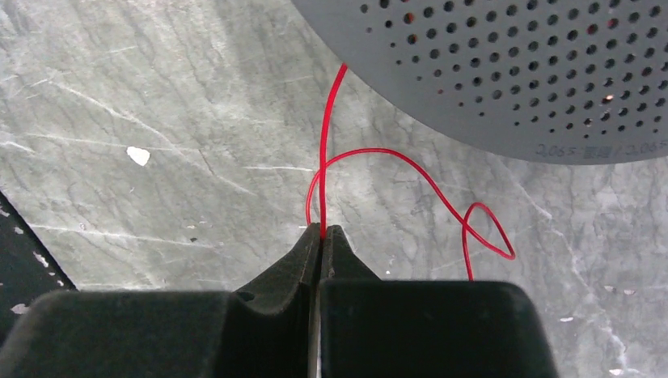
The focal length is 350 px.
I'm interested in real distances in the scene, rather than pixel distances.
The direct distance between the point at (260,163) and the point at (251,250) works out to 5 cm.
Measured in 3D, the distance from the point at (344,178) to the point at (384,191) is 2 cm.
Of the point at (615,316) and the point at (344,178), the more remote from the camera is the point at (615,316).
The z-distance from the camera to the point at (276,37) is 14 cm.
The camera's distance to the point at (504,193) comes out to 18 cm.
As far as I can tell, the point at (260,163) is 17 cm from the camera.
